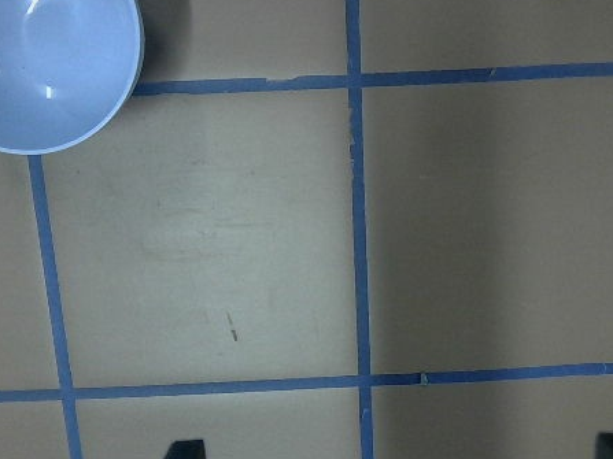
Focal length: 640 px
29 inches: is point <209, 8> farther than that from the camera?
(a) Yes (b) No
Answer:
b
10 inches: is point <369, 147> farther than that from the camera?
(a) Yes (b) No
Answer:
a
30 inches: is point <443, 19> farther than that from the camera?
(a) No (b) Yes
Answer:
a
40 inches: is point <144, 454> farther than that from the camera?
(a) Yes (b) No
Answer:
b
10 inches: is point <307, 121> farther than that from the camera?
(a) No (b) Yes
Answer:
b
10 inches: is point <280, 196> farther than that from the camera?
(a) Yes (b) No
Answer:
a
